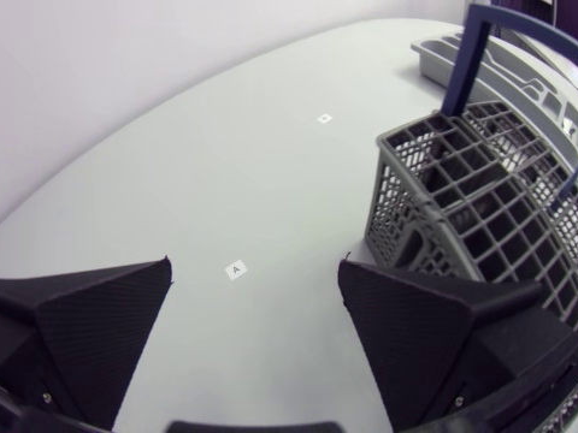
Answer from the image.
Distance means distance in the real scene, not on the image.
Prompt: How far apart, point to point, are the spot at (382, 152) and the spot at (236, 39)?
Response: Estimated: 0.467 metres.

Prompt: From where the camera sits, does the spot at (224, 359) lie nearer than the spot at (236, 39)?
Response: Yes.

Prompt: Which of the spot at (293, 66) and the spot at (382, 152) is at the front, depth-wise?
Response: The spot at (382, 152) is closer.

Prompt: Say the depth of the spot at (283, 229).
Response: I'd estimate 0.268 metres.

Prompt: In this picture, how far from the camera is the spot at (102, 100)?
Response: It's about 0.372 metres away.

